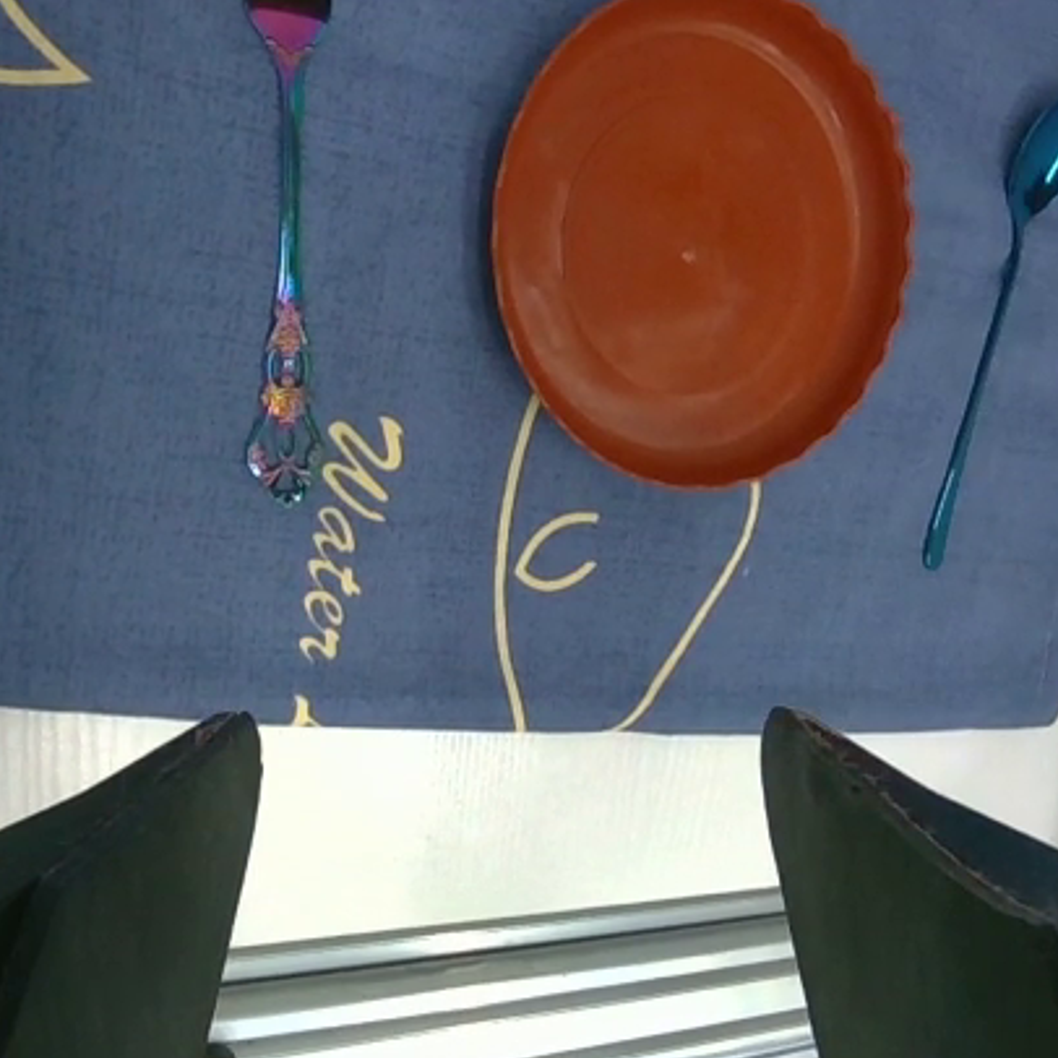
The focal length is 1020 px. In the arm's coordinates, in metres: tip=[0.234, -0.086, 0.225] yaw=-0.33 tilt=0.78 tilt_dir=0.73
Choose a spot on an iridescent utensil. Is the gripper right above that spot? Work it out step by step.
Iridescent utensil: pixel (282, 22)
Going straight down, the gripper lands at: (241, 543)
Gap right in the image ≈ 0.020 m
Gap up in the image ≈ 0.157 m
Image right, in the arm's axes = (cos(yaw), sin(yaw)) = (cos(-0.33), sin(-0.33)) = (0.946, -0.324)
Image up, in the arm's axes = (-sin(yaw), cos(yaw)) = (0.324, 0.946)
Move = gap right · image right + gap up · image up = 0.020 · (0.946, -0.324) + 0.157 · (0.324, 0.946) = (0.070, 0.142) m
Goal = tip + move = (0.234, -0.086) + (0.070, 0.142) = (0.304, 0.056) m
Distance to move = √(0.070² + 0.142²) = 0.158 m
Lined up (within 0.02 m)? 0.158 ≥ 0.02, so no
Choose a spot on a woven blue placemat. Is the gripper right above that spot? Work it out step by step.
Woven blue placemat: pixel (61, 543)
Going straight down, the gripper lands at: (241, 543)
Gap right in the image ≈ -0.055 m
Gap up in the image ≈ 0.004 m
Image right, in the arm's axes = (cos(yaw), sin(yaw)) = (cos(-0.33), sin(-0.33)) = (0.946, -0.324)
Image up, in the arm's axes = (-sin(yaw), cos(yaw)) = (0.324, 0.946)
Move = gap right · image right + gap up · image up = -0.055 · (0.946, -0.324) + 0.004 · (0.324, 0.946) = (-0.051, 0.022) m
Goal = tip + move = (0.234, -0.086) + (-0.051, 0.022) = (0.183, -0.064) m
Distance to move = √((-0.051)² + 0.022²) = 0.056 m
Lined up (within 0.02 m)? 0.056 ≥ 0.02, so no
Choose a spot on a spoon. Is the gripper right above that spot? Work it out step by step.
Spoon: pixel (1056, 144)
Going straight down, the gripper lands at: (241, 543)
Gap right in the image ≈ 0.339 m
Gap up in the image ≈ 0.146 m
Image right, in the arm's axes = (cos(yaw), sin(yaw)) = (cos(-0.33), sin(-0.33)) = (0.946, -0.324)
Image up, in the arm's axes = (-sin(yaw), cos(yaw)) = (0.324, 0.946)
Move = gap right · image right + gap up · image up = 0.339 · (0.946, -0.324) + 0.146 · (0.324, 0.946) = (0.368, 0.028) m
Goal = tip + move = (0.234, -0.086) + (0.368, 0.028) = (0.602, -0.058) m
Distance to move = √(0.368² + 0.028²) = 0.369 m
Lined up (within 0.02 m)? 0.369 ≥ 0.02, so no
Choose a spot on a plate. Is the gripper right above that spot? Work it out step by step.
Plate: pixel (704, 191)
Going straight down, the gripper lands at: (241, 543)
Gap right in the image ≈ 0.172 m
Gap up in the image ≈ 0.118 m
Image right, in the arm's axes = (cos(yaw), sin(yaw)) = (cos(-0.33), sin(-0.33)) = (0.946, -0.324)
Image up, in the arm's axes = (-sin(yaw), cos(yaw)) = (0.324, 0.946)
Move = gap right · image right + gap up · image up = 0.172 · (0.946, -0.324) + 0.118 · (0.324, 0.946) = (0.201, 0.056) m
Goal = tip + move = (0.234, -0.086) + (0.201, 0.056) = (0.435, -0.030) m
Distance to move = √(0.201² + 0.056²) = 0.209 m
Lined up (within 0.02 m)? 0.209 ≥ 0.02, so no
